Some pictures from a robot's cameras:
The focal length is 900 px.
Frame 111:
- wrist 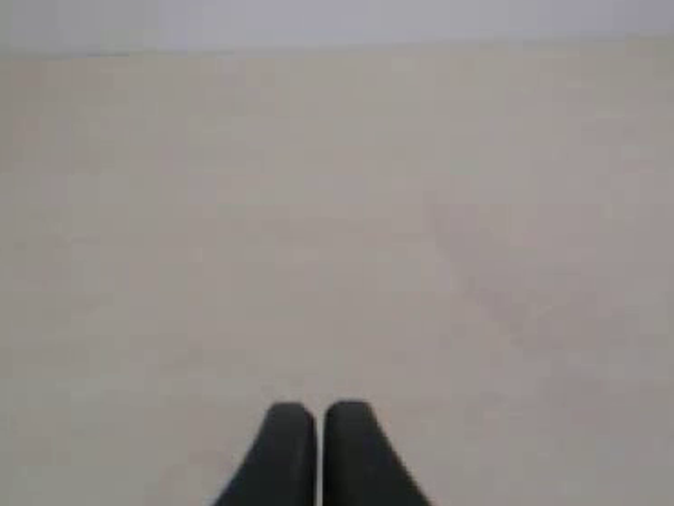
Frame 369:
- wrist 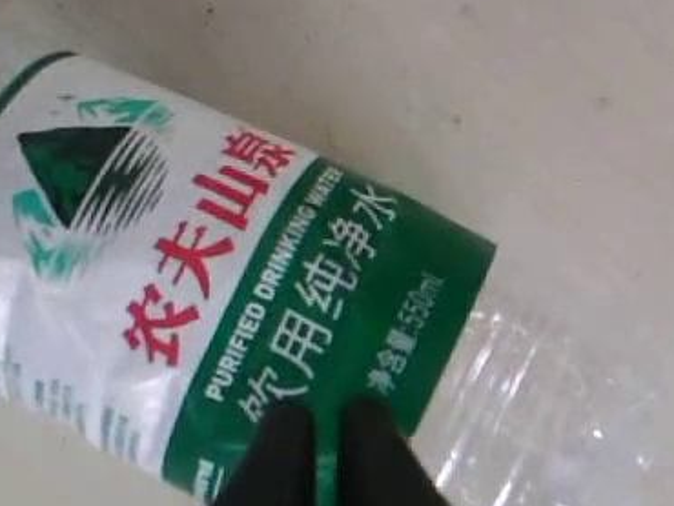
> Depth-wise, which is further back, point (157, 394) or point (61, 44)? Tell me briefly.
Farther: point (61, 44)
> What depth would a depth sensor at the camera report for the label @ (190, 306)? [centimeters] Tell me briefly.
I'd estimate 16.4 cm.
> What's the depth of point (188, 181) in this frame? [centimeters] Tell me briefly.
The camera is 16.5 cm from point (188, 181).
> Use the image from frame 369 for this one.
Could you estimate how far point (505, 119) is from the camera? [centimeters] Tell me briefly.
It's 19.3 cm away.
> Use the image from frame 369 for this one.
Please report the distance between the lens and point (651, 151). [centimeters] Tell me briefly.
It's 19.0 cm away.
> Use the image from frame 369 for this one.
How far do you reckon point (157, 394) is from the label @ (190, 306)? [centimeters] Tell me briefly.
My estimate is 1.8 cm.
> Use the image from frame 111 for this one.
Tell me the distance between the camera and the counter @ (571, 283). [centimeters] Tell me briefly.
About 44.4 cm from the camera.
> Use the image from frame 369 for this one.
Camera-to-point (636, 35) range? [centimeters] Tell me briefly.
18.5 cm.
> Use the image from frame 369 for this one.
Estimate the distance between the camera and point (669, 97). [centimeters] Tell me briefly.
Roughly 18.7 cm from the viewpoint.
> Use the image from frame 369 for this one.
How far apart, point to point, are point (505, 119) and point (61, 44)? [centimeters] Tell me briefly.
Looks like 10.1 cm.
